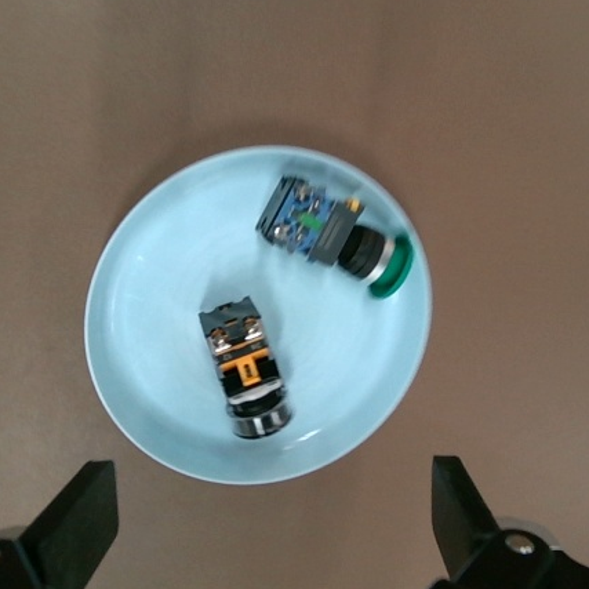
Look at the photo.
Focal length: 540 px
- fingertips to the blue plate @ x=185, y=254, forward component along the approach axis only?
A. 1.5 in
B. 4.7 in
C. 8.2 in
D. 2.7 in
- B.
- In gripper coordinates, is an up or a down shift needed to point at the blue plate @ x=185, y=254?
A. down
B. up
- B.
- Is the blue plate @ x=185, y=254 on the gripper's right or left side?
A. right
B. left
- B.
